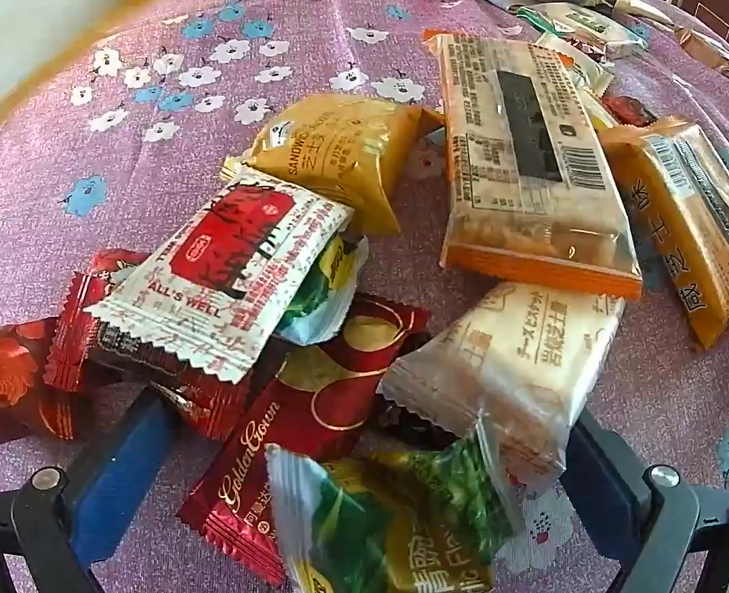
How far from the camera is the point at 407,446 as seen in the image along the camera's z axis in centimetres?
10.4

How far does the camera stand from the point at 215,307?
0.09 meters

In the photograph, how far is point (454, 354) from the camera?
95 mm

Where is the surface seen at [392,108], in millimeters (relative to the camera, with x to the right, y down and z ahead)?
(10, -69, 143)

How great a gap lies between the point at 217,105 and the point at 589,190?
7.10 inches

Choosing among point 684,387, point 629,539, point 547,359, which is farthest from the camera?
point 684,387

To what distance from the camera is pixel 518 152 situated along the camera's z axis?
12.1 centimetres

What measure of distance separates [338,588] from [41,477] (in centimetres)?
6.5

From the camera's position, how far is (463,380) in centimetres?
9.2

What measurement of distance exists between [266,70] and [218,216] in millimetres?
157

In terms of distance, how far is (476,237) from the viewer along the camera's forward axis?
0.11 metres

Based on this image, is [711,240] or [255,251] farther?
[711,240]

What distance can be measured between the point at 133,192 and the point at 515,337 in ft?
0.53

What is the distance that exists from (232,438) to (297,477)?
3.8 centimetres

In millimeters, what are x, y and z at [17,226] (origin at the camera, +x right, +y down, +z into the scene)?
(-170, -31, 151)

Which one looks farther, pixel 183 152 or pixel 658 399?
pixel 183 152

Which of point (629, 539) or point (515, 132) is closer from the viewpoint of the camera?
point (629, 539)

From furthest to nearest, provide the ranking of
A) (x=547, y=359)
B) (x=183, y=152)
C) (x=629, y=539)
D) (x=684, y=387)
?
(x=183, y=152)
(x=684, y=387)
(x=547, y=359)
(x=629, y=539)

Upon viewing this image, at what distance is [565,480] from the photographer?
0.09 m

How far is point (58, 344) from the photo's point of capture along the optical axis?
0.313 feet

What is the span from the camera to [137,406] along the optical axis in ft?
0.30

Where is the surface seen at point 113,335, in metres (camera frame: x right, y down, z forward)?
(-0.065, 0.011, 0.095)

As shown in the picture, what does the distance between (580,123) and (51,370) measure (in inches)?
7.47
